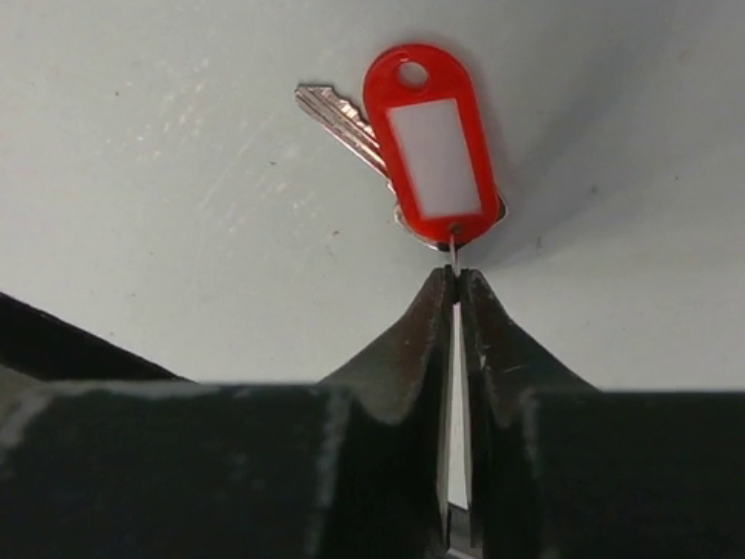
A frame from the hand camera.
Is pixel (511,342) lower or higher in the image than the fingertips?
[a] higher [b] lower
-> b
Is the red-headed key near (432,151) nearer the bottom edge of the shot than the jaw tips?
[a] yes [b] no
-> b
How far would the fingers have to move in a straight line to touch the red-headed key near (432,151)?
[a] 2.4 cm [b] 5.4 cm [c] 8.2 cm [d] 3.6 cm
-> d
